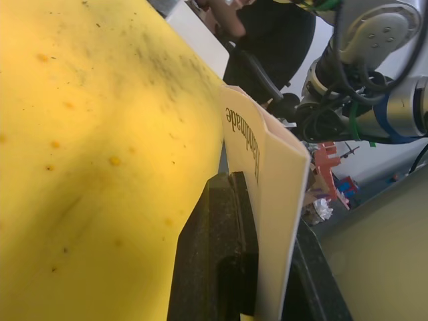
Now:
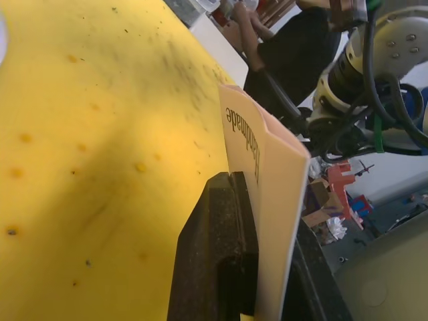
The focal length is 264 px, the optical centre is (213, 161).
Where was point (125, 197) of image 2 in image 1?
[100, 189]
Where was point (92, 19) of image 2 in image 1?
[62, 15]
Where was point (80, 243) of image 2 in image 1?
[57, 233]
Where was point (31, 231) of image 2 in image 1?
[9, 225]
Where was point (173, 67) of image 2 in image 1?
[148, 59]
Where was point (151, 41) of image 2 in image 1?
[124, 34]
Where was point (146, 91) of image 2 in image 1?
[120, 86]
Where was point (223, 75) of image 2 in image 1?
[201, 65]
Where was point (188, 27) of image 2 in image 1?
[164, 17]
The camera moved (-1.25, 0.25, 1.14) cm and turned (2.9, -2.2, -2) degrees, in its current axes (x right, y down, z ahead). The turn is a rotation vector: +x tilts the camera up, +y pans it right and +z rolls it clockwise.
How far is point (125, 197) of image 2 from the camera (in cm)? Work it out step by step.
In image 1: (100, 189)
Lens distortion: small
Without the rotation = (100, 189) rotated by (-2.9, 2.2, 2) degrees = (110, 198)
Parallax in x = 110 - 125 = -15 px
Pixels from centre = 110 - 213 = -103 px
Depth = (focal length · move right - pixels from centre · move ahead) / parallax = (264 · (-1.25) - (-103) · 1.14) / (-15) = (-330 - (-117.42)) / (-15) = -212.58 / (-15) = 14.2 cm
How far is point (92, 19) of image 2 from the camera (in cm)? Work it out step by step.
In image 1: (62, 15)
Lens distortion: small
Without the rotation = (62, 15) rotated by (-2.9, 2.2, 2) degrees = (84, 30)
Parallax in y = 30 - 19 = 11 px
Pixels from centre = 30 - 161 = -131 px
Depth = (focal length · move down - pixels from centre · move ahead) / parallax = (264 · 0.25 - (-131) · 1.14) / 11 = (66 - (-149.34)) / 11 = 215.34 / 11 = 19.6 cm
